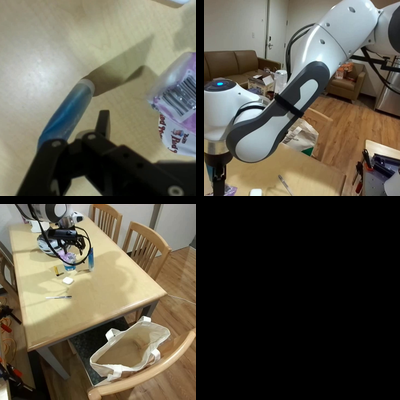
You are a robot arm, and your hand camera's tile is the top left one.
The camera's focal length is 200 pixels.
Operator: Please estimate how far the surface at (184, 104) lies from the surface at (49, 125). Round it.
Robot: 11cm
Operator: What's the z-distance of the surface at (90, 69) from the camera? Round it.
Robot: 27cm
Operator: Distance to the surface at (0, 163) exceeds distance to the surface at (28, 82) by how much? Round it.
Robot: 8cm
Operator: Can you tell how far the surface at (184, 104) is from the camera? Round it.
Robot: 16cm
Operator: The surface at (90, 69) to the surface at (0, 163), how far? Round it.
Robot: 24cm
